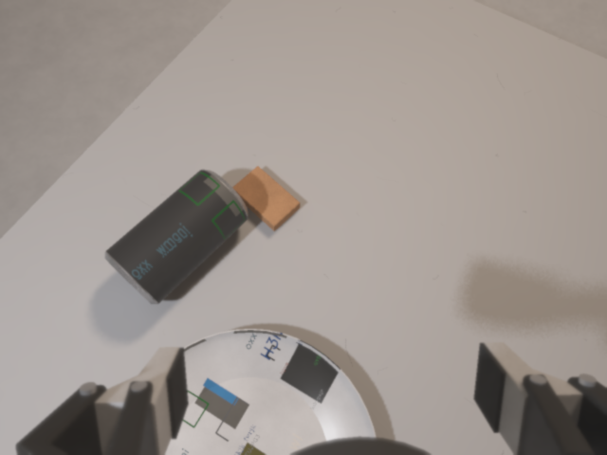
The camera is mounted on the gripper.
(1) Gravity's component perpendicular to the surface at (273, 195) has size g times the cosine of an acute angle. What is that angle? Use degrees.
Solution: 0
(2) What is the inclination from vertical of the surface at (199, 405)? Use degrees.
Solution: 90
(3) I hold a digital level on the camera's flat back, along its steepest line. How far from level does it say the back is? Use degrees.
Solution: 23
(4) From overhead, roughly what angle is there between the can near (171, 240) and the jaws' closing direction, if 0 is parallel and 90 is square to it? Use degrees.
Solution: 47
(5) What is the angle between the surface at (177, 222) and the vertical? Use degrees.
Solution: 82
